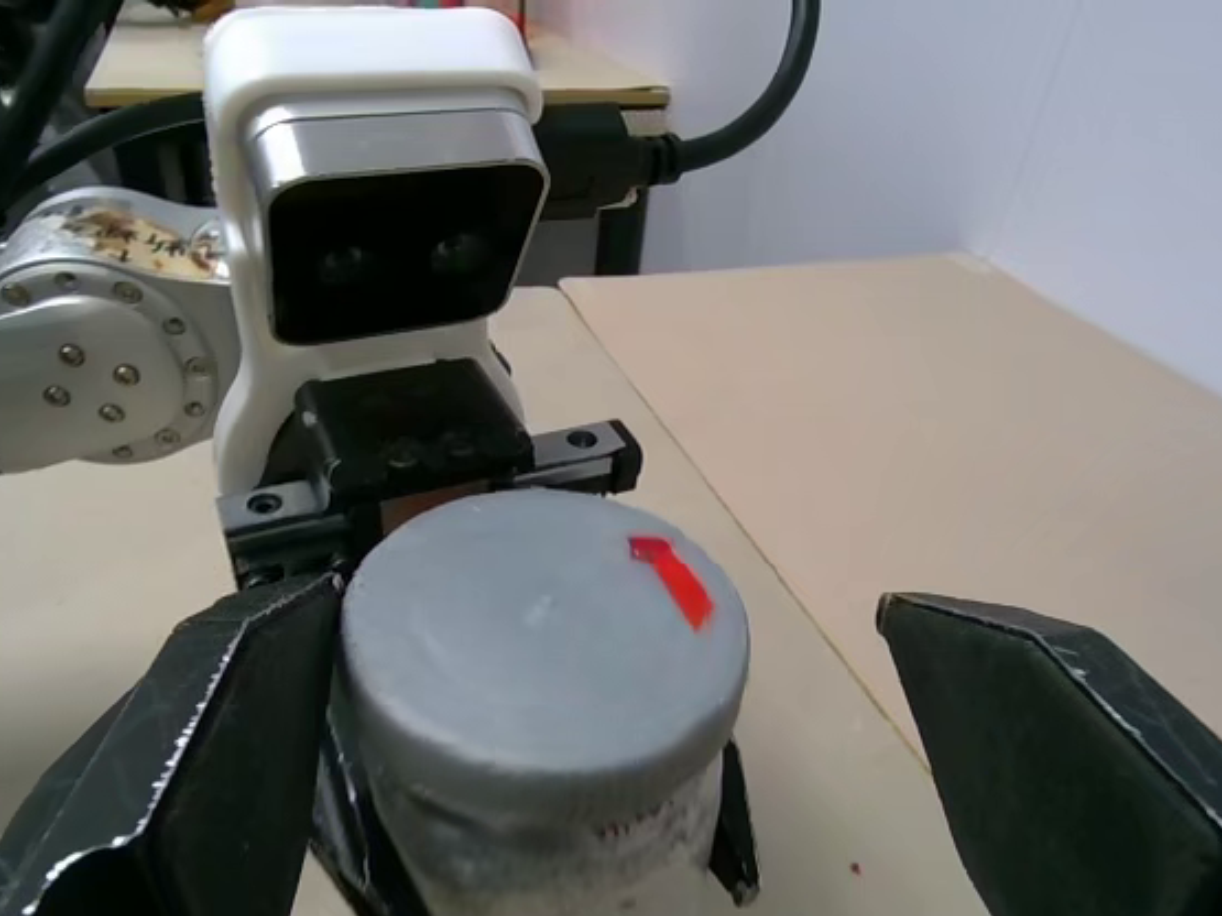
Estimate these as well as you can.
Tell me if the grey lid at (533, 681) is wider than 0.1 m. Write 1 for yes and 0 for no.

0

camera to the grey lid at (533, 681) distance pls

9.1 cm

